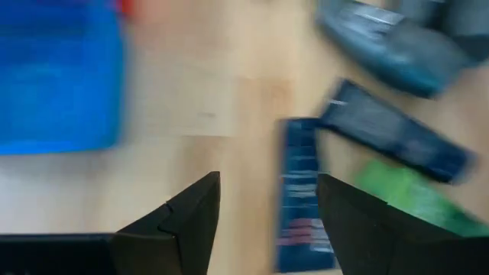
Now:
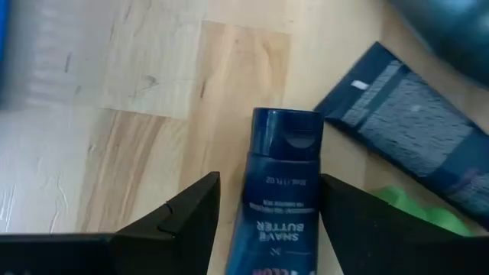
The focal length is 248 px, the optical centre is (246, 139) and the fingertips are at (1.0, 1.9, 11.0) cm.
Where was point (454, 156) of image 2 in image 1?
[399, 134]
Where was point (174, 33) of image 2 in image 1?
[220, 85]
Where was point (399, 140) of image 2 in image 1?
[365, 129]
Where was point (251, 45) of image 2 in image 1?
[269, 89]
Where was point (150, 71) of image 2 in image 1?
[208, 110]
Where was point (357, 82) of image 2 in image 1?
[338, 101]
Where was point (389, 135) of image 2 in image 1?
[359, 128]
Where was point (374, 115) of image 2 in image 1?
[349, 119]
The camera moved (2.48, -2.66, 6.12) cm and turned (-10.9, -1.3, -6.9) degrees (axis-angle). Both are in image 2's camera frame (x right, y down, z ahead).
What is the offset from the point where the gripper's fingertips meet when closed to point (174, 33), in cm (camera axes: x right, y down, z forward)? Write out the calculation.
Match in image 1: (220, 85)
Lens distortion: small
Corrected for the turn = (220, 85) rotated by (10.9, 1.3, 6.9) degrees = (234, 30)
Parallax in x = 234 - 174 = 60 px
Pixels from centre = 234 - 246 = -12 px
Depth = (focal length · move right - pixels from centre · move ahead) / parallax = (248 · 2.48 - (-12) · 6.12) / 60 = (615.04 - (-73.44)) / 60 = 688.48 / 60 = 11.5 cm
Right of the camera = (x - centre x) · depth / focal length = (174 - 246) · 11.5 / 248 = -3.3 cm
Down from the camera = (y - centre y) · depth / focal length = (33 - 139) · 11.5 / 248 = -4.9 cm
From the fingertips = (right, down, depth) - fingertips = (-3.3, -4.9, 11.5) - (1.0, 1.9, 11.0) = (-4.3, -6.8, 0.5) cm
Is that point where the fingertips would close? no
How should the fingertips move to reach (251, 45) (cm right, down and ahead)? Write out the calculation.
Match in image 1: (269, 89)
Lens distortion: small
Corrected for the turn = (269, 89) rotated by (10.9, 1.3, 6.9) degrees = (285, 41)
Parallax in x = 285 - 251 = 34 px
Pixels from centre = 285 - 246 = 39 px
Depth = (focal length · move right - pixels from centre · move ahead) / parallax = (248 · 2.48 - 39 · 6.12) / 34 = (615.04 - 238.68) / 34 = 376.36 / 34 = 11.1 cm
Right of the camera = (x - centre x) · depth / focal length = (251 - 246) · 11.1 / 248 = 0.2 cm
Down from the camera = (y - centre y) · depth / focal length = (45 - 139) · 11.1 / 248 = -4.2 cm
From the fingertips = (right, down, depth) - fingertips = (0.2, -4.2, 11.1) - (1.0, 1.9, 11.0) = (-0.8, -6.1, 0.1) cm
Is that point where the fingertips would close? no
